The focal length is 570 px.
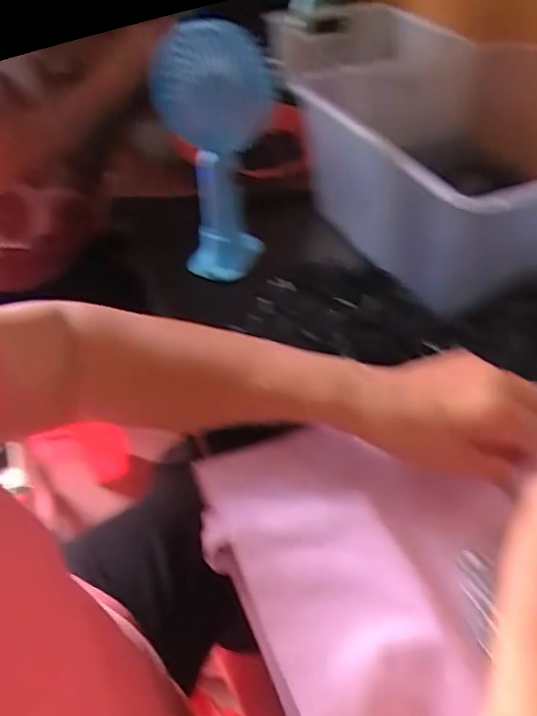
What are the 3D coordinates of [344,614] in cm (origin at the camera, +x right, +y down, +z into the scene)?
(4.2, 14.2, 31.4)

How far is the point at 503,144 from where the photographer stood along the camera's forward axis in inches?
30.63

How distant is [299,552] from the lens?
34.2 cm

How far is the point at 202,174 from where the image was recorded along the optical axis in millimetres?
515

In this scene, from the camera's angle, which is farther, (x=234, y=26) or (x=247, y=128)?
(x=247, y=128)

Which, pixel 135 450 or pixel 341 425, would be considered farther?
pixel 135 450

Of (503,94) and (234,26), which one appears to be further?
(503,94)

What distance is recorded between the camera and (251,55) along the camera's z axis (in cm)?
42.9

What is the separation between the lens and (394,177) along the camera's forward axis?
1.446 ft

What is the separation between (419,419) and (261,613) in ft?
0.489

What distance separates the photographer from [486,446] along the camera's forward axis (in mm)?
354

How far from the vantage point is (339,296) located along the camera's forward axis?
20.74 inches

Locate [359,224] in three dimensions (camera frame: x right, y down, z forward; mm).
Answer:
(90, -131, 557)

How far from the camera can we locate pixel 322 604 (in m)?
0.320

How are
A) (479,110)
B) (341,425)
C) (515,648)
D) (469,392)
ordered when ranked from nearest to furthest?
1. (515,648)
2. (469,392)
3. (341,425)
4. (479,110)

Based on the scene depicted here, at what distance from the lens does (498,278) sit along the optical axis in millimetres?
535

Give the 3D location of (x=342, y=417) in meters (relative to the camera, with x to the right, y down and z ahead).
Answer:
(0.048, 0.039, 0.374)

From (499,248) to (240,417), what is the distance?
264mm

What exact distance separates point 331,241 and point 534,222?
20.4 centimetres

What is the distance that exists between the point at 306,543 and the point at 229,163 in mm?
337

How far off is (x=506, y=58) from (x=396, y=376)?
0.333 meters

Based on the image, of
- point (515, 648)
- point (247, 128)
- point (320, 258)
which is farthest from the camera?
point (320, 258)

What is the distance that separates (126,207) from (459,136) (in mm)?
442
